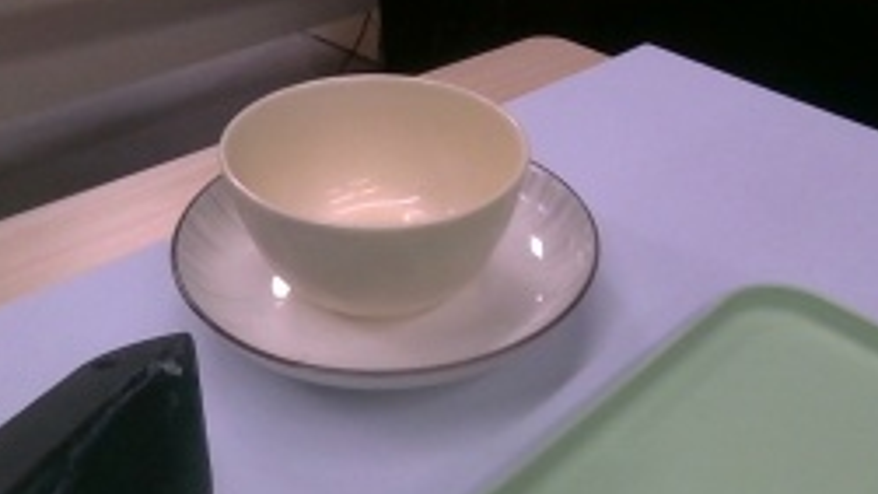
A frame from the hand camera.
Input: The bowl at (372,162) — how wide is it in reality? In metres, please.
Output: 0.101 metres, roughly.
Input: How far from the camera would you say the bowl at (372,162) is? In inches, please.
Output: Approximately 14.1 inches.
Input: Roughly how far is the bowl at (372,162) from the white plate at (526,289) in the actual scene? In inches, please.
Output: I get 3.8 inches.
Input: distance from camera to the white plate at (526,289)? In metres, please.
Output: The white plate at (526,289) sits about 0.336 metres away.
